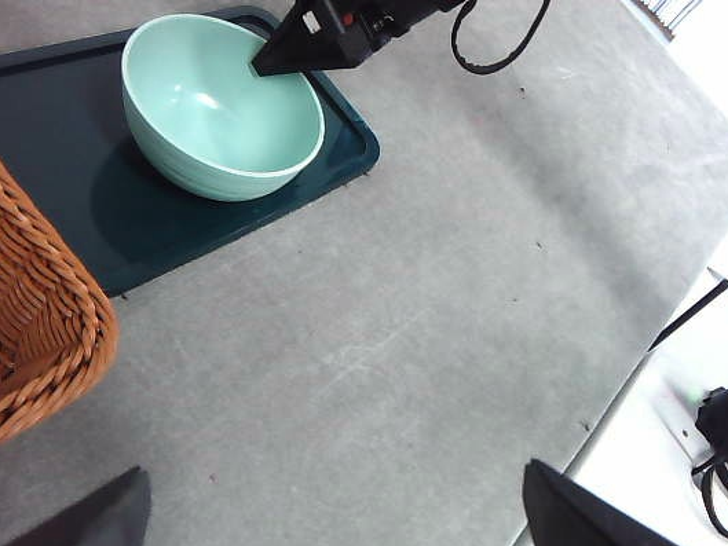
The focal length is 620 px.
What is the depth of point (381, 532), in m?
0.35
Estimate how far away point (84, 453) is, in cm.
30.2
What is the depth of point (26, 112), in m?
0.37
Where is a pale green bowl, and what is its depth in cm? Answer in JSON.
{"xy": [229, 131], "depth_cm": 42.5}
